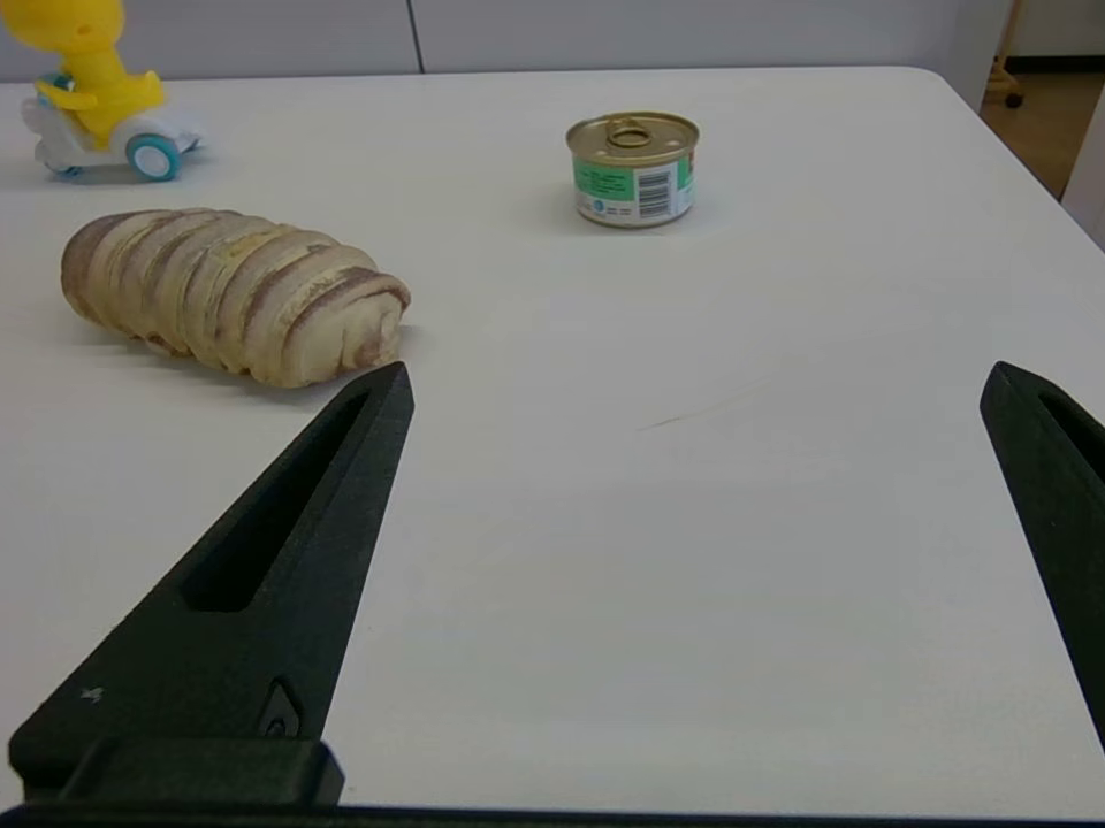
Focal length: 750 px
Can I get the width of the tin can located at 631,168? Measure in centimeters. Somewhere near 6.3 centimeters.
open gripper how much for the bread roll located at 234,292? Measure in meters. About 0.067 meters, judging by the image.
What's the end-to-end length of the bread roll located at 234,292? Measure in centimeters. 14.9 centimeters or so.
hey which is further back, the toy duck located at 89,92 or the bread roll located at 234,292 It's the toy duck.
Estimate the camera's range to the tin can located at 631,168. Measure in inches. Roughly 14.8 inches.
